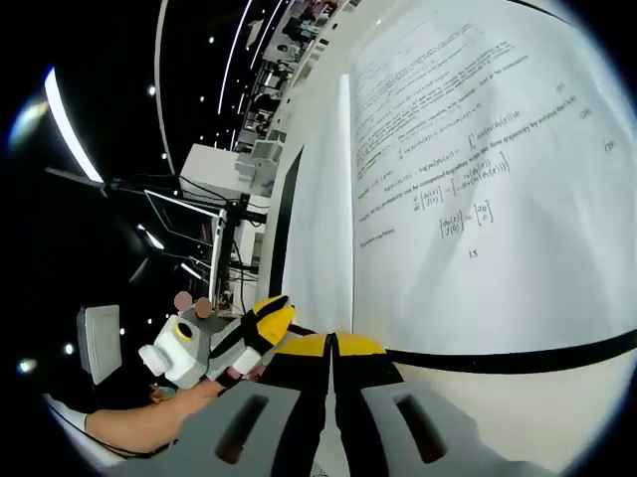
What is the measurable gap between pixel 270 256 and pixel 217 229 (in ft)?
0.585

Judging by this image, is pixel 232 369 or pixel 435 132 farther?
pixel 232 369

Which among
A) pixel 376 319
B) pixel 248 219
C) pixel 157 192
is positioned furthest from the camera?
pixel 248 219

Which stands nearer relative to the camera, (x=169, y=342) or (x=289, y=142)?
(x=169, y=342)

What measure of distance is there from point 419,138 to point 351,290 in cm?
9.5

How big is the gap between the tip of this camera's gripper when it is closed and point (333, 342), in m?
0.021

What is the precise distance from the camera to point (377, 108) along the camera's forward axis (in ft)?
0.421

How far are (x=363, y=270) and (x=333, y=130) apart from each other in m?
0.165

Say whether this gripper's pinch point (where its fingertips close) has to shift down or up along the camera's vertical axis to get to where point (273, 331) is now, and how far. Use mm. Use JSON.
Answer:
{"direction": "down", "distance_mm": 31}

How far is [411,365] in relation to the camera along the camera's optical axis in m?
0.079

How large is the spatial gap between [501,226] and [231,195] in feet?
15.310

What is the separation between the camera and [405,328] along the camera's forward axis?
8.1cm

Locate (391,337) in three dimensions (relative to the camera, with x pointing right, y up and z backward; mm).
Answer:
(30, -45, -89)

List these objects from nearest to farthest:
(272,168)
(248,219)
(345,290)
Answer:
1. (345,290)
2. (248,219)
3. (272,168)

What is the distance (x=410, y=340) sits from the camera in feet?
0.252

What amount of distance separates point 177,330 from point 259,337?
0.099 m

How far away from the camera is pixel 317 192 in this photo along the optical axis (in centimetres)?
22.1

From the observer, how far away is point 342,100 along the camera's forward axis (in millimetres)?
198

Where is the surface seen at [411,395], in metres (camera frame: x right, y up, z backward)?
(0.027, -0.049, -0.051)

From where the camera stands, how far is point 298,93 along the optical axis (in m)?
2.022

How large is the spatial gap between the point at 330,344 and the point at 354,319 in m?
0.021

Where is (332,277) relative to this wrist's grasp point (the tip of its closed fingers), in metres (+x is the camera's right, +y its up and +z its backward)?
(0.000, 0.037, -0.025)

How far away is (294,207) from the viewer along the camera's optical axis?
0.315m

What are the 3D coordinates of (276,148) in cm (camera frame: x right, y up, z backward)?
(-77.5, 143.4, -289.3)

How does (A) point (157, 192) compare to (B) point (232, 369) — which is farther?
(A) point (157, 192)

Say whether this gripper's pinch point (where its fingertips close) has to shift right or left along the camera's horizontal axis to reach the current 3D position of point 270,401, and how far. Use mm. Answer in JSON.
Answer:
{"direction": "left", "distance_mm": 22}

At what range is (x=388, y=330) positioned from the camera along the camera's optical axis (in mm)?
91
